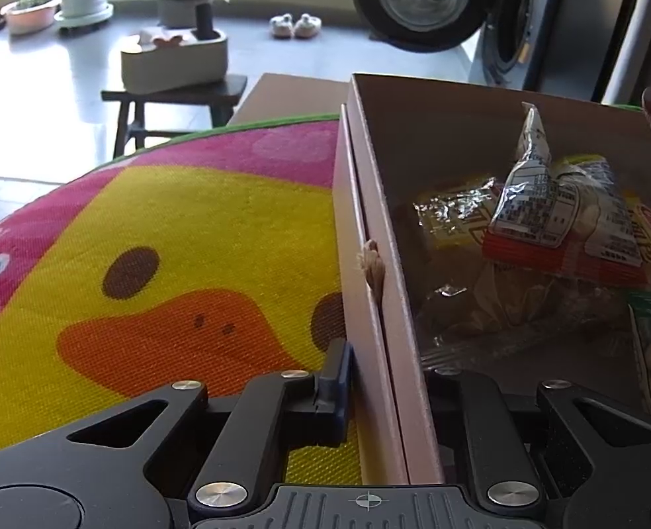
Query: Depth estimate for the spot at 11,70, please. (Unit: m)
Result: 1.709 m.
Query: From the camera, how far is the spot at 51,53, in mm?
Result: 1843 mm.
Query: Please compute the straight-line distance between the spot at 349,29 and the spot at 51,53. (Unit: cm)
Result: 143.5 cm.
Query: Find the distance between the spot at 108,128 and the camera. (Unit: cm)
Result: 136.1 cm.
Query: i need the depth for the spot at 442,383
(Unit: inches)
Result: 3.8 in.
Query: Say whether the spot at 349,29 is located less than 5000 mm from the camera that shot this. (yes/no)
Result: Yes.
